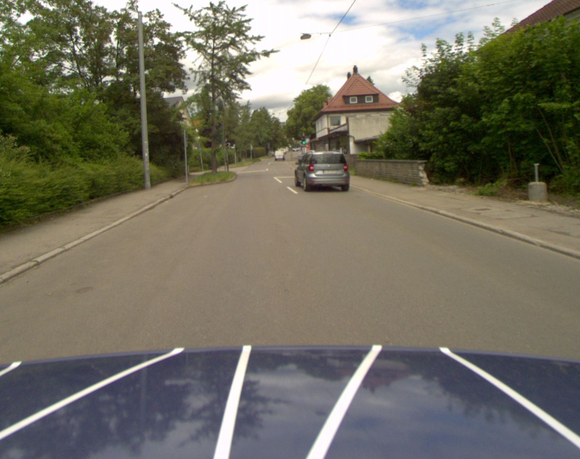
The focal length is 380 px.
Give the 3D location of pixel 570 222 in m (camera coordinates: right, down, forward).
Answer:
(5.46, -0.22, 8.37)

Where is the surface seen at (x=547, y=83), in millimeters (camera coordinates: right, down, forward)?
(7324, -4210, 11320)

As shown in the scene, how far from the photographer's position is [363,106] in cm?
4829

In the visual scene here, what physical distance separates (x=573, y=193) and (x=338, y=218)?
22.6ft

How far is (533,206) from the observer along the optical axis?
35.9ft

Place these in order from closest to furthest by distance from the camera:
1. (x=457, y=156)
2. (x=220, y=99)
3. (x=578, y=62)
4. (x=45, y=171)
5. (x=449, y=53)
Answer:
(x=45, y=171)
(x=578, y=62)
(x=449, y=53)
(x=457, y=156)
(x=220, y=99)

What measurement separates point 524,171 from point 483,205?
3865mm

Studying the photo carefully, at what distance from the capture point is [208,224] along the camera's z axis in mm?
9537

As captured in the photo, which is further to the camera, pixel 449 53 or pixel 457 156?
pixel 457 156

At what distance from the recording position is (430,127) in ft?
48.6

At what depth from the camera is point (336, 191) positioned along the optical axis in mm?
16212

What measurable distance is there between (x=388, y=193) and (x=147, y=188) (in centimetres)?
1153

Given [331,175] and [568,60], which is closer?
[568,60]

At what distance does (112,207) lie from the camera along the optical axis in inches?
510

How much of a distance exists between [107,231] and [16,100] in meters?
7.77

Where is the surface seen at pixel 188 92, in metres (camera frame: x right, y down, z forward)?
(-7.12, -9.43, 24.95)

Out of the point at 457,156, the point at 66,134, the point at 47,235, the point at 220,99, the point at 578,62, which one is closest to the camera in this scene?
the point at 47,235

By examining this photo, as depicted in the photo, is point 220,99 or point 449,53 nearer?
point 449,53

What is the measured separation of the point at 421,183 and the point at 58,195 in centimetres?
1255

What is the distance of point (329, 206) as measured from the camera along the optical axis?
38.6 ft

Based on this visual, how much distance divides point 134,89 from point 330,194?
1782 centimetres

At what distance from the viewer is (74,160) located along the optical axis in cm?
1277

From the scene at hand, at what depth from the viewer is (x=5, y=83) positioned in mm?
9609
